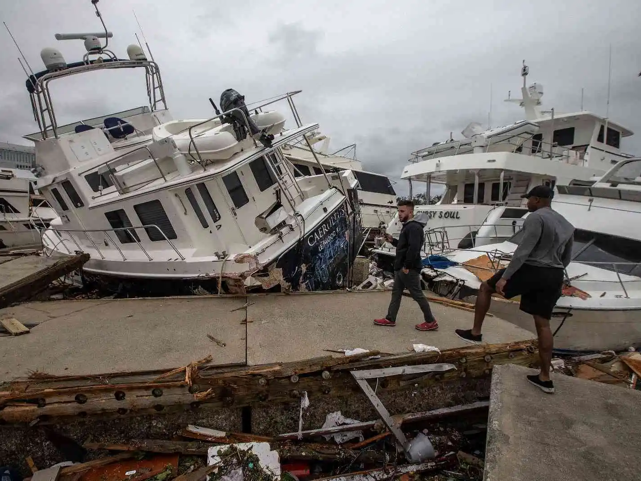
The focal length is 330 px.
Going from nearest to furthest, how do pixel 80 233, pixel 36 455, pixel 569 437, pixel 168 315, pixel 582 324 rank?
1. pixel 569 437
2. pixel 36 455
3. pixel 168 315
4. pixel 582 324
5. pixel 80 233

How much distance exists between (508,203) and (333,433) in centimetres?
1063

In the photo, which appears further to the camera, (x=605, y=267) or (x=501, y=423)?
(x=605, y=267)

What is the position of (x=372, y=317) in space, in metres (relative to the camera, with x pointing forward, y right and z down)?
(4.14, 0.65, 0.96)

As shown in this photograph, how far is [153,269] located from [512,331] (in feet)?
16.6

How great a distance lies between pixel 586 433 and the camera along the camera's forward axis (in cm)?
233

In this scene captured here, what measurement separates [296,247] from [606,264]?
4.68m

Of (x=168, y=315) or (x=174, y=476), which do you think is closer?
(x=174, y=476)

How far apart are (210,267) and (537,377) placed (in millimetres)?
4079

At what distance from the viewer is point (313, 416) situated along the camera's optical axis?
10.2 feet

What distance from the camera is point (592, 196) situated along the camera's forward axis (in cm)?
703

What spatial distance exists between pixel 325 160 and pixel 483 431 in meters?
16.6

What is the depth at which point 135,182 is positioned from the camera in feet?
18.3

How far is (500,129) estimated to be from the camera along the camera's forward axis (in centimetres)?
1199

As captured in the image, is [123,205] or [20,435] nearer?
[20,435]

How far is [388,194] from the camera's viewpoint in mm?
20268

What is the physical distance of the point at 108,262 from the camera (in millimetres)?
5704

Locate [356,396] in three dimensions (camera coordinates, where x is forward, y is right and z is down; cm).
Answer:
(317, 34, 148)

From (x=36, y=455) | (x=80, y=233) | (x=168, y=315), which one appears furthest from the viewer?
(x=80, y=233)

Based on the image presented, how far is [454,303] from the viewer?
15.9 feet

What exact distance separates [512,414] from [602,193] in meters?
6.61

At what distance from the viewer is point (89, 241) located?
6646mm

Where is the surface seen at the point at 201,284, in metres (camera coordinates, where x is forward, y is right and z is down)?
(5.00, -1.80, 0.67)
